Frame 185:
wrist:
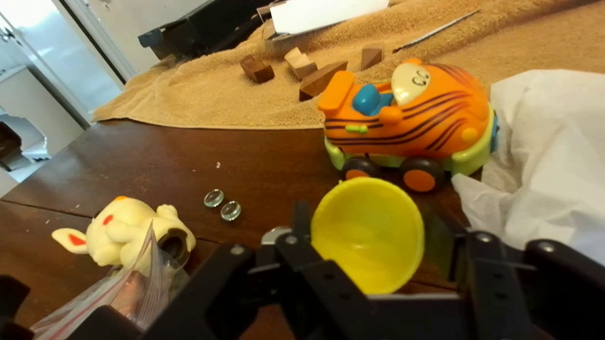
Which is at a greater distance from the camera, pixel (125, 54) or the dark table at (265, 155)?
Pixel (125, 54).
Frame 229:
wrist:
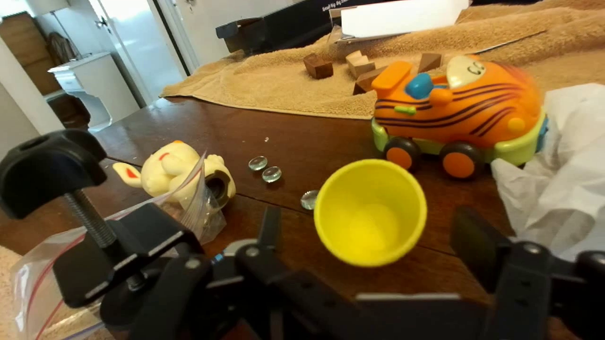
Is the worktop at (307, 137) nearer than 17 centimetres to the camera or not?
No.
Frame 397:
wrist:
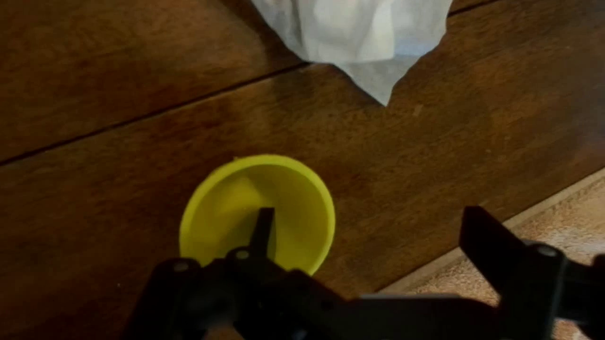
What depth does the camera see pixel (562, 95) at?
23.4 centimetres.
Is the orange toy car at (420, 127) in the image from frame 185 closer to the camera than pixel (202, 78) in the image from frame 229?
Yes.
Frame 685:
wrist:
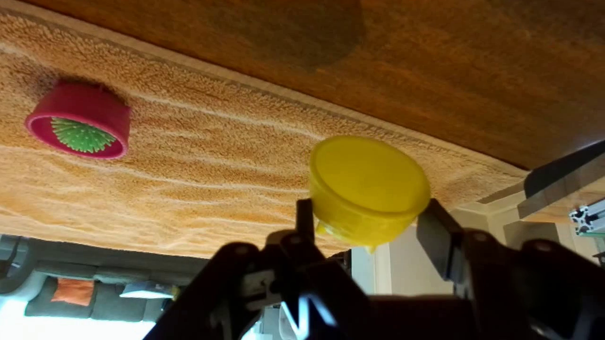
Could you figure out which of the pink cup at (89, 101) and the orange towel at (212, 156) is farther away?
The orange towel.
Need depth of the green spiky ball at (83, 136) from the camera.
23.9 centimetres.
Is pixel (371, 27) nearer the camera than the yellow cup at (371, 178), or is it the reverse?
The yellow cup at (371, 178).
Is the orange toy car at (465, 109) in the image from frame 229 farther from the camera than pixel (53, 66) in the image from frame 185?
No.
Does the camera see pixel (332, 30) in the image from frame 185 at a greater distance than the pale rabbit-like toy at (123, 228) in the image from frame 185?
Yes.
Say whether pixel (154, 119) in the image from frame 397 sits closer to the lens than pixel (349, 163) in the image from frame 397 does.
Yes.
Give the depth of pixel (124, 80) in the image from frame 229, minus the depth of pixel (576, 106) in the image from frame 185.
273.1 centimetres.
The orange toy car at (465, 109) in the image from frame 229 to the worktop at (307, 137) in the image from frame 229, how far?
17.5 centimetres.
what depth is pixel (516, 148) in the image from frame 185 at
22.7 centimetres.
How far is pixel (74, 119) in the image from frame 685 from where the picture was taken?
22.3 centimetres.
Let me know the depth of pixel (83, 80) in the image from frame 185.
222.5 centimetres.
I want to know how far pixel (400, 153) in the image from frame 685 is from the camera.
17.4 centimetres.
